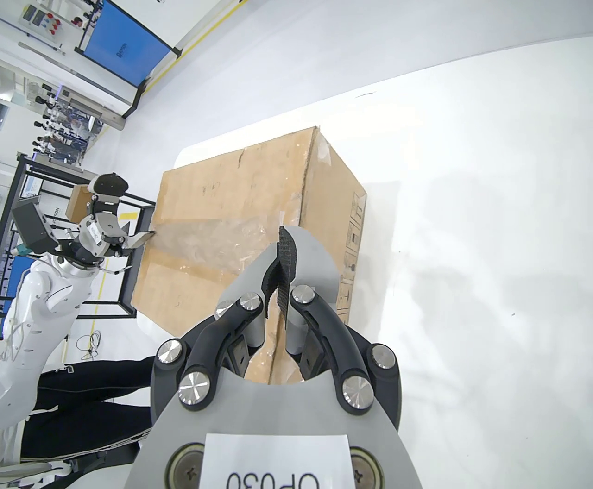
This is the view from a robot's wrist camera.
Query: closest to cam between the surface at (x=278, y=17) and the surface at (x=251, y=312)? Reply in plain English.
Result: Of the surface at (x=278, y=17) and the surface at (x=251, y=312), the one in front from the camera's view is the surface at (x=251, y=312).
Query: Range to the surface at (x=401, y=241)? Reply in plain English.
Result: The camera sees the surface at (x=401, y=241) at a depth of 28.4 centimetres.
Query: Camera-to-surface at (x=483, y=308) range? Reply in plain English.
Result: The estimated depth of the surface at (x=483, y=308) from the camera is 21.8 centimetres.
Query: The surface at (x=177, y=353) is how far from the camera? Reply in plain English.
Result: The range from the camera to the surface at (x=177, y=353) is 7.0 centimetres.
